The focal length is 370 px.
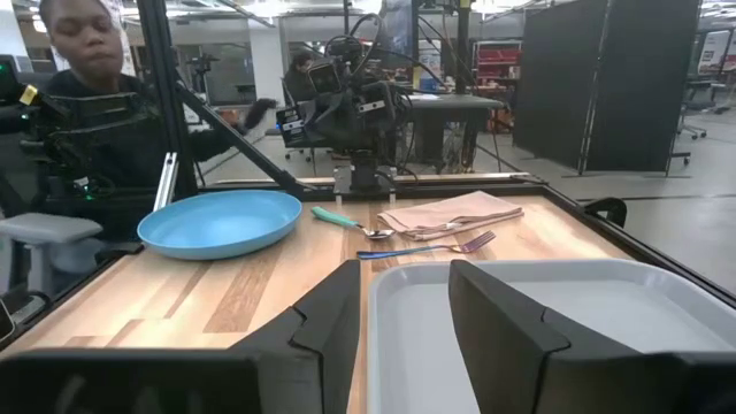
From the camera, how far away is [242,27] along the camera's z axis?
4331mm

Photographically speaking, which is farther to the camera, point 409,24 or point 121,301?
point 409,24

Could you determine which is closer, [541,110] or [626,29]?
[626,29]

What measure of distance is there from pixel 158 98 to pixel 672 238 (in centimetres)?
309.4

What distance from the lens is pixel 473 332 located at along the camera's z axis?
8.7cm

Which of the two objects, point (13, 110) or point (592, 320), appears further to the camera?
point (13, 110)

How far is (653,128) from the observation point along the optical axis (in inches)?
140.36

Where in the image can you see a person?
(81, 69)

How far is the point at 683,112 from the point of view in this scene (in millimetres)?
3491

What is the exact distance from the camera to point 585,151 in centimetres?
375.4

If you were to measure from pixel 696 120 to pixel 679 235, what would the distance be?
3208 mm

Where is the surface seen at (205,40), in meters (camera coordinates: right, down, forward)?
(-1.943, -1.979, 4.367)

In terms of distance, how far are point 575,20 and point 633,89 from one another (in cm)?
87.0

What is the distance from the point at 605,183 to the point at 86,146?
4077mm

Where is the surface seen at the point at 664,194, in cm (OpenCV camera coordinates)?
(262.4, -12.6, 330.6)

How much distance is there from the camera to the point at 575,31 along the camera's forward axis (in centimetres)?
364.6

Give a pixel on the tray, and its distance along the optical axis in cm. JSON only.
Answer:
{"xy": [575, 304], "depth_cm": 40.9}

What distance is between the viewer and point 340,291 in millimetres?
83

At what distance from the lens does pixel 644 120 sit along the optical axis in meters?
3.554
